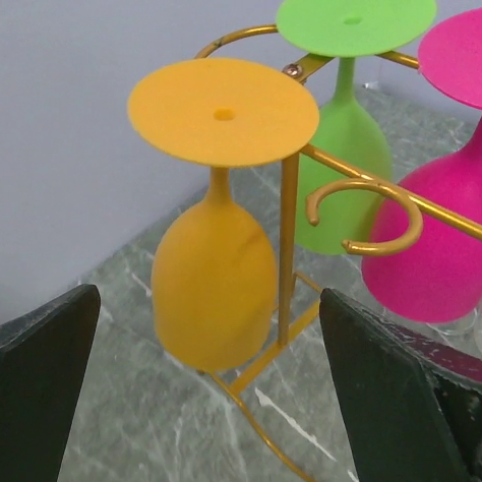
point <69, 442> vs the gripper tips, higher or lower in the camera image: lower
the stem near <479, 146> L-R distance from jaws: 12.7 centimetres right
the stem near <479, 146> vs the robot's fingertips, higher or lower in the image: higher
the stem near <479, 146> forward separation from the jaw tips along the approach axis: 8.0 centimetres
